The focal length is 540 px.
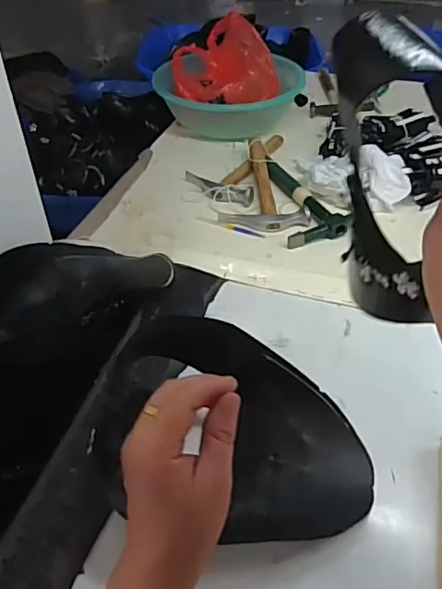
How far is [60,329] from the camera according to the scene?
2.020ft

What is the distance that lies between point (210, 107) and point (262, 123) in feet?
0.352

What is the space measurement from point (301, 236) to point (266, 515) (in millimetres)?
442

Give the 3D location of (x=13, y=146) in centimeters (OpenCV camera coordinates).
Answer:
(-26.0, -18.6, 65.9)

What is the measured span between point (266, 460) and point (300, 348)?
0.461 ft

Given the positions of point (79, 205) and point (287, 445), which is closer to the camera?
point (287, 445)

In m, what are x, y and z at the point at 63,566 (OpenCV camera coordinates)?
(-0.118, 0.202, 0.435)

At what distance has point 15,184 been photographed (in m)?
0.686

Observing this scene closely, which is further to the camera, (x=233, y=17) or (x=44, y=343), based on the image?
(x=233, y=17)

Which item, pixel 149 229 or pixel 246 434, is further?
pixel 149 229

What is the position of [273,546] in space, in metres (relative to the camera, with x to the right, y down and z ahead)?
(0.040, 0.190, 0.436)

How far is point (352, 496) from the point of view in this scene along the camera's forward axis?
0.464m

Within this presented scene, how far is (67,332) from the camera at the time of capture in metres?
0.611

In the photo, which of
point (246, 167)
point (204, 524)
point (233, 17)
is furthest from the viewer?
point (233, 17)

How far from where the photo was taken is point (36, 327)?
0.608m

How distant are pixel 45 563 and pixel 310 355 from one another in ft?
0.979

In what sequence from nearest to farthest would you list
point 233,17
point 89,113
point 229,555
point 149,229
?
point 229,555, point 149,229, point 233,17, point 89,113

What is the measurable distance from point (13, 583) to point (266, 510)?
0.195 m

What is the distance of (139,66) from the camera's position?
1.583 metres

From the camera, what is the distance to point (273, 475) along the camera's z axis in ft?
1.548

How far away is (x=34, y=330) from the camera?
604 mm

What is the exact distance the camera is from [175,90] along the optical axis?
41.22 inches

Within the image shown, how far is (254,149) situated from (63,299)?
0.470 m
